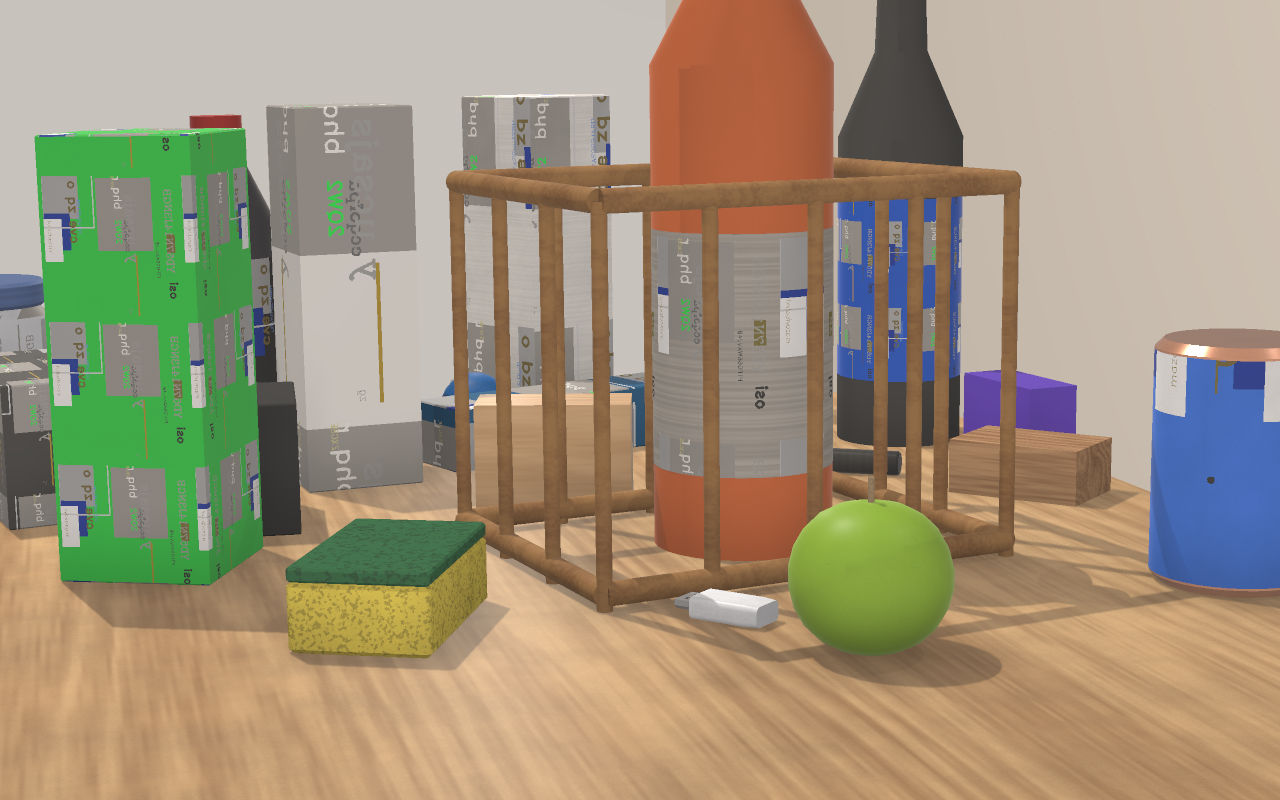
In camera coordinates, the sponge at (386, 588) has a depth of 83.1 centimetres.
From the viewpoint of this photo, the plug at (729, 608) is 87.4 centimetres away.
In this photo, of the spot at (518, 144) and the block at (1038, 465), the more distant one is the spot at (518, 144).
